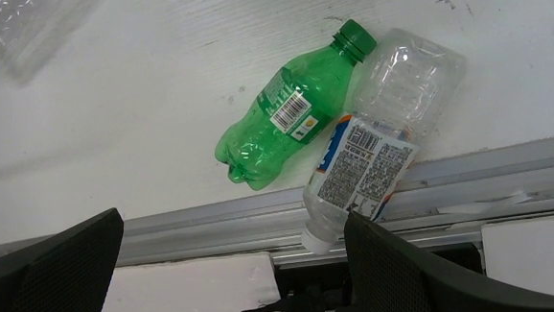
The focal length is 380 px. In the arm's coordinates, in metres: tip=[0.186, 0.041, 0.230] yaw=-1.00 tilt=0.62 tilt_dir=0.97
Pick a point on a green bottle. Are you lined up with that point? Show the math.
Green bottle: pixel (301, 101)
Where the gripper would land, going straight down: (294, 133)
Error right in the image ≈ 0.004 m
Error up in the image ≈ 0.026 m
Image right, in the arm's axes = (cos(yaw), sin(yaw)) = (cos(-1.00), sin(-1.00)) = (0.540, -0.841)
Image up, in the arm's axes = (-sin(yaw), cos(yaw)) = (0.841, 0.540)
Move = error right * image right + error up * image up = 0.004 * (0.540, -0.841) + 0.026 * (0.841, 0.540) = (0.024, 0.011) m
Goal = tip + move = (0.186, 0.041) + (0.024, 0.011) = (0.210, 0.052) m
Length of the move = sqrt(0.024^2 + 0.011^2) = 0.026 m
Lined up (within 0.02 m)? 0.026 >= 0.02, so no
